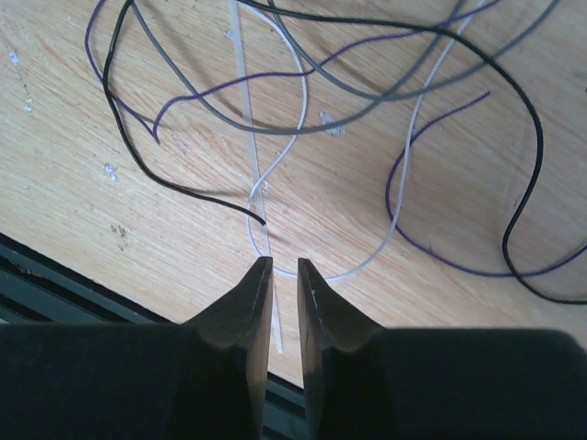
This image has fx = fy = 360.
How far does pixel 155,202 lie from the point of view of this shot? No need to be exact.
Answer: 23 cm or so.
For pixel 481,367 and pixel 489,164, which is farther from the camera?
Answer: Farther: pixel 489,164
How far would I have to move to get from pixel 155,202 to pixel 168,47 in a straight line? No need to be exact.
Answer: 9 cm or so.
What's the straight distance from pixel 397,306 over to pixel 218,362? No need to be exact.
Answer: Just about 21 cm.
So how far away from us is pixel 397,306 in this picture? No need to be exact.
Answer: I'd estimate 23 cm.
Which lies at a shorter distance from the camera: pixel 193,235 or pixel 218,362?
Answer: That's pixel 218,362.
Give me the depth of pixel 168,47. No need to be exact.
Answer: It's 21 cm away.
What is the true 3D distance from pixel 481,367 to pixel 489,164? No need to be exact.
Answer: Looks like 20 cm.
